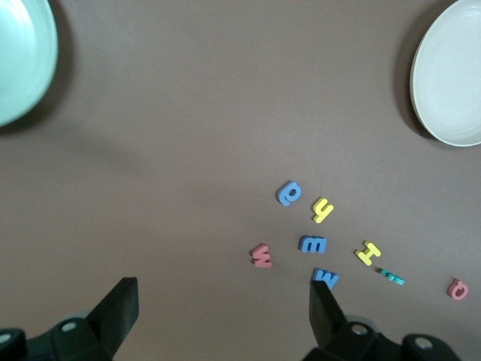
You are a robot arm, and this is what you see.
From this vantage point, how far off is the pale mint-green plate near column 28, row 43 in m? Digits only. 0.31
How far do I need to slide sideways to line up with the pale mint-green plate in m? left by 0.22
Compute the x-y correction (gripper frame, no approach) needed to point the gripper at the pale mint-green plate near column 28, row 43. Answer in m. left by 0.22; up by 0.20
